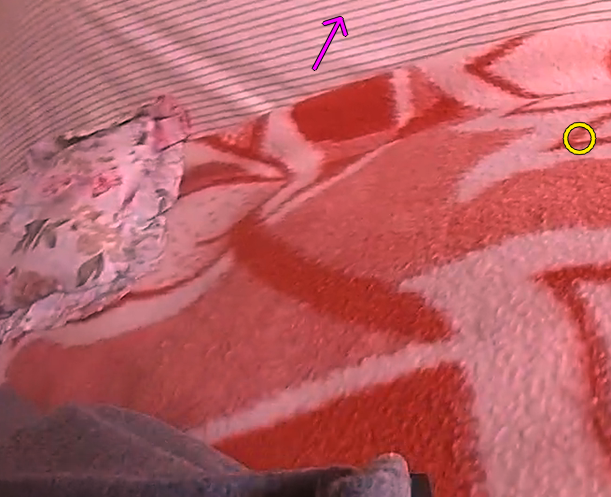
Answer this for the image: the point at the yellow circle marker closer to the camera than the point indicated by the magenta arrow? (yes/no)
yes
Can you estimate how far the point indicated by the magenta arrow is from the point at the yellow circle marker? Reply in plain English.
From the point at the yellow circle marker to the point indicated by the magenta arrow it is 30.1 centimeters.
